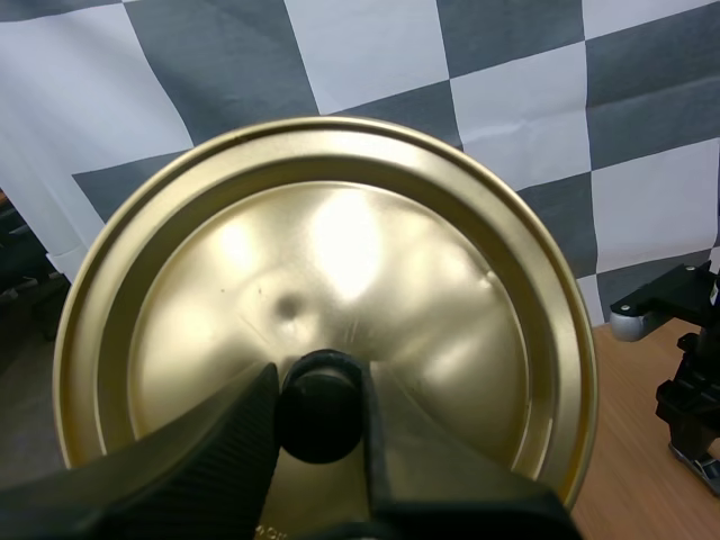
- I need to know: is pixel (137, 359) nearer the camera than pixel (28, 194) is? Write 1 for yes and 0 for no.
= 1
- From the camera's point of view, is pixel (537, 142) or the lid at (338, 249) farther away?
= pixel (537, 142)
- Quick one: depth of pixel (82, 109)? [mm]
= 470
